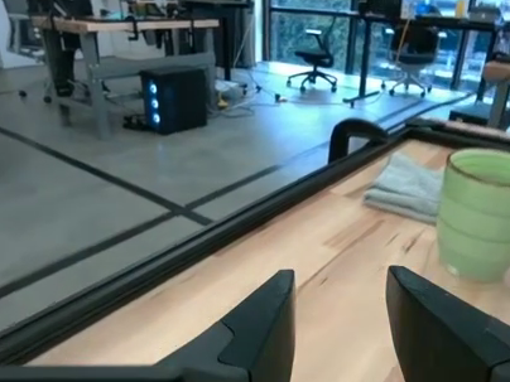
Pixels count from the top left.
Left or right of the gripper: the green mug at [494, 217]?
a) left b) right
b
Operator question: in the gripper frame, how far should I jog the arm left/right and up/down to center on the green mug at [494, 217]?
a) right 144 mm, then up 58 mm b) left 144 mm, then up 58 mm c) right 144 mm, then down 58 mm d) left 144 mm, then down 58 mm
c
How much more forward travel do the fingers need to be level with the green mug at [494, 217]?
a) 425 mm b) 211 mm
b
